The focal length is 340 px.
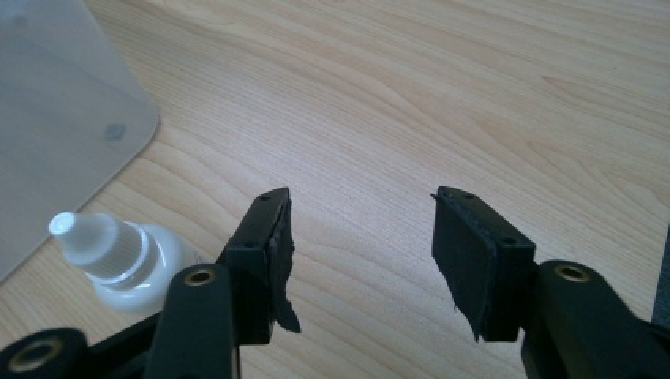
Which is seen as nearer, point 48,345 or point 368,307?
point 48,345

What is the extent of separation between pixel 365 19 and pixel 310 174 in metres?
0.138

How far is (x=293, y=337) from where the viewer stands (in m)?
0.148

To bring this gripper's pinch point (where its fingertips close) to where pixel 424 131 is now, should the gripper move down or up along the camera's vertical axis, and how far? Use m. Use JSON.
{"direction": "up", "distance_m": 0.040}

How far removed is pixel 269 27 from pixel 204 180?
0.438ft

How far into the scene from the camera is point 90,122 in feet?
0.562

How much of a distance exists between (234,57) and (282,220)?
191 mm

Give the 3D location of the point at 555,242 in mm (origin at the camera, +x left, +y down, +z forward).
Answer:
(-106, 26, 164)

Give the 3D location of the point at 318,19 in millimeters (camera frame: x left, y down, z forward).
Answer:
(12, -126, 255)

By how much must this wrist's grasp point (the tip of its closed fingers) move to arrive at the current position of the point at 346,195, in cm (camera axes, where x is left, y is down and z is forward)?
(0.2, -0.4, 7.0)

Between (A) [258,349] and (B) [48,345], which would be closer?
(B) [48,345]

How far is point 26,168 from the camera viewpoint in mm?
168

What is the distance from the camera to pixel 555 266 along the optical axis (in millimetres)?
68

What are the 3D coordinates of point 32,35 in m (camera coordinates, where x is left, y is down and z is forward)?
(0.117, -0.060, 0.132)

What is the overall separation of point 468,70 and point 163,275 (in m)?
0.210

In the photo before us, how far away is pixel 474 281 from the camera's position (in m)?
0.076

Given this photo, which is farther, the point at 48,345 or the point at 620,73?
the point at 620,73

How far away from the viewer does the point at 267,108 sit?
215mm

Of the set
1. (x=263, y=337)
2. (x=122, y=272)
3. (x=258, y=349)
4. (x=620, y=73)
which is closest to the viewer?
(x=263, y=337)

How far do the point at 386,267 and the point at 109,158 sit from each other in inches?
6.36

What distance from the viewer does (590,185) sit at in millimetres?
178

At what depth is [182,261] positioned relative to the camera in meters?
0.119

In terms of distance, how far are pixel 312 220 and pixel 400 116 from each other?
0.085m

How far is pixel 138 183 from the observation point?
0.191m

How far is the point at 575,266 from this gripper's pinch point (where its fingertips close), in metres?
0.060

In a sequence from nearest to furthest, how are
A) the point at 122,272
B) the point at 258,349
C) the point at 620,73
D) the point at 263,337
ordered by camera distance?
the point at 263,337
the point at 122,272
the point at 258,349
the point at 620,73

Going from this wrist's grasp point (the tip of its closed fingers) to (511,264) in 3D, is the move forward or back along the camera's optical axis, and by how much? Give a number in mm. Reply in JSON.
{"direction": "back", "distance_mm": 43}
